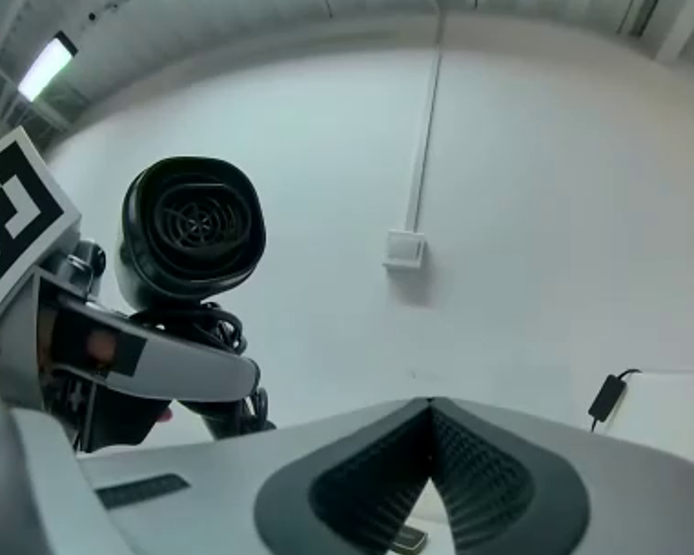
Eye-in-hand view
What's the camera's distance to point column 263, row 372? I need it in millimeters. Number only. 687
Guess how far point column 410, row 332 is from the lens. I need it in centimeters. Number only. 59.3
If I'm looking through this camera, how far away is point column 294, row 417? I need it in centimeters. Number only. 63.2
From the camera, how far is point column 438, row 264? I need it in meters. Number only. 0.608
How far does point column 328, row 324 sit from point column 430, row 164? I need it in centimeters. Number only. 49.3
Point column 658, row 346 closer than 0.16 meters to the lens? nope
